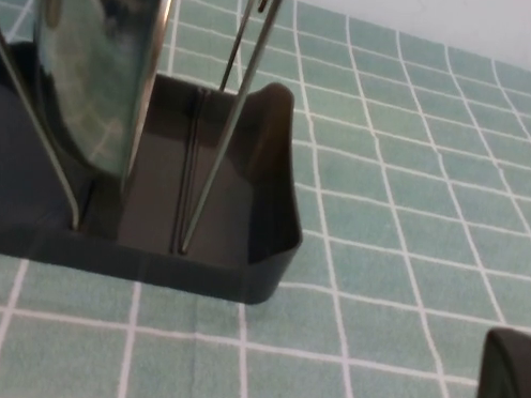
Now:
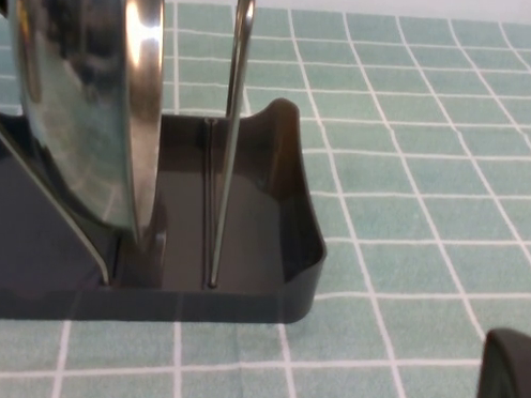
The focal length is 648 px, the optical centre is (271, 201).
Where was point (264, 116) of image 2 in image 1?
[261, 96]
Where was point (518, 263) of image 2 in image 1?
[477, 289]
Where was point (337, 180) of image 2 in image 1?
[317, 175]
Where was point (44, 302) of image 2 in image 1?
[6, 235]
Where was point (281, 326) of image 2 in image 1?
[241, 306]
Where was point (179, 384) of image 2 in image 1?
[131, 343]
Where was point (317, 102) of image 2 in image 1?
[309, 96]
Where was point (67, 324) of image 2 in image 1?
[25, 263]
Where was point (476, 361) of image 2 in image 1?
[426, 373]
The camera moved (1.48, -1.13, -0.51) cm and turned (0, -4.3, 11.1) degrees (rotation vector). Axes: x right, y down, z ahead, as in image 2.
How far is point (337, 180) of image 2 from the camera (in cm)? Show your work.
Match in image 1: (317, 175)
Lens distortion: small
With the camera's turn undone = (317, 175) rotated by (0, 4.3, -11.1) degrees = (360, 162)
Disparity in x = 360 - 337 = 23 px
Pixels from centre = 360 - 271 = 89 px
Depth = (focal length × move right - pixels from centre × move ahead) / disparity = (648 × 1.48 - 89 × (-0.51)) / 23 = (959.04 - (-45.39)) / 23 = 1004.43 / 23 = 43.7 cm
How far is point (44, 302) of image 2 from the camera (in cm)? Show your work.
Match in image 1: (6, 235)
Lens distortion: small
With the camera's turn undone = (6, 235) rotated by (0, 4.3, -11.1) degrees = (72, 279)
Disparity in x = 72 - 44 = 28 px
Pixels from centre = 72 - 271 = -199 px
Depth = (focal length × move right - pixels from centre × move ahead) / disparity = (648 × 1.48 - (-199) × (-0.51)) / 28 = (959.04 - 101.49) / 28 = 857.55 / 28 = 30.6 cm
